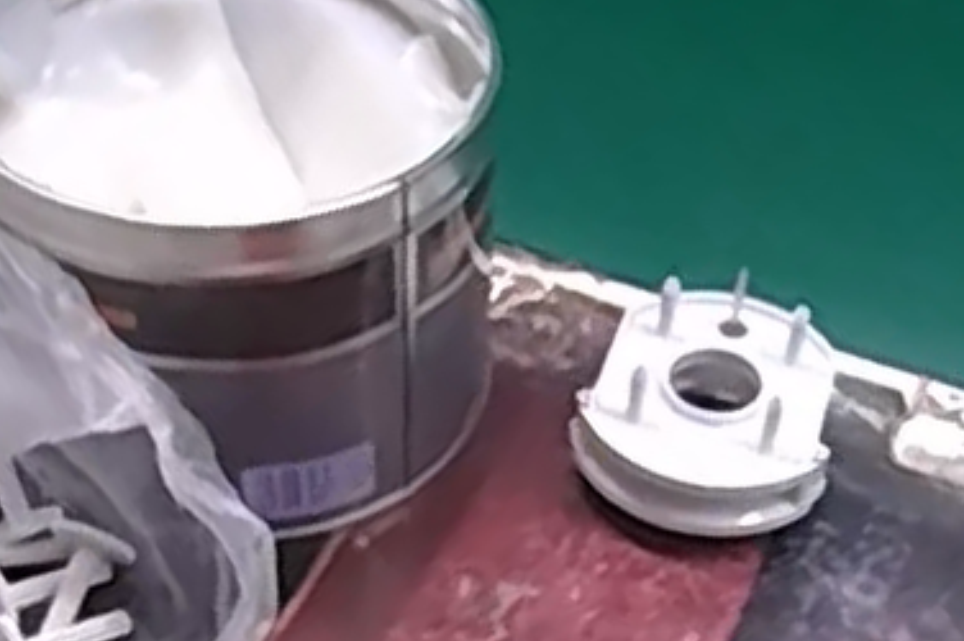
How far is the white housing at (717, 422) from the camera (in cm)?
43.7
